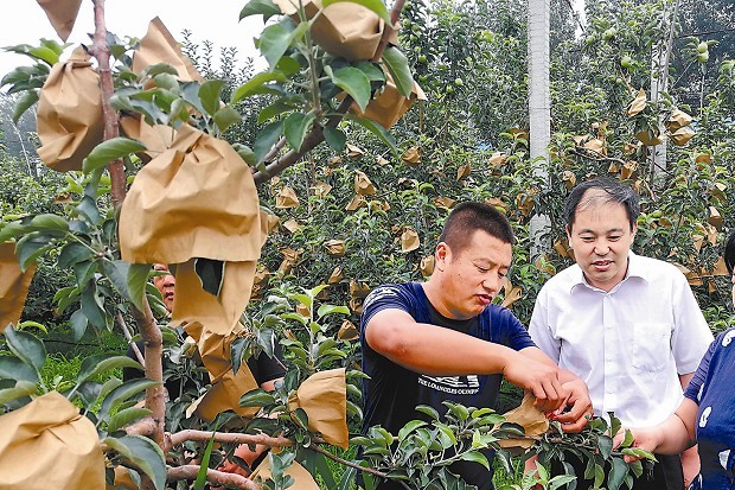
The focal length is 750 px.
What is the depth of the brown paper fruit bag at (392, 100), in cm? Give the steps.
Edges: (367, 118), (415, 82)
Physical span ≈ 6.8 cm
Apparent span = √((415 - 367)² + (118 - 82)²) = 60 px
Distance = focal length × physical span / apparent span = 750 × 6.8 / 60 = 85.0 cm
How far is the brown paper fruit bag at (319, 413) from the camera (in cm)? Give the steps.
Edges: (340, 368), (340, 447)
Physical span ≈ 11.5 cm
Apparent span = 447 - 368 = 79 px
Distance = focal length × physical span / apparent span = 750 × 11.5 / 79 = 109.2 cm
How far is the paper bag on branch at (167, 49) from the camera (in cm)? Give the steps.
Edges: (153, 18), (198, 81)
Physical span ≈ 9.1 cm
Apparent span = √((198 - 153)² + (81 - 18)²) = 77 px
Distance = focal length × physical span / apparent span = 750 × 9.1 / 77 = 88.6 cm
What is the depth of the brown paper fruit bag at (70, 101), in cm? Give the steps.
Edges: (73, 48), (79, 170)
Physical span ≈ 13.2 cm
Apparent span = √((79 - 73)² + (170 - 48)²) = 122 px
Distance = focal length × physical span / apparent span = 750 × 13.2 / 122 = 81.1 cm
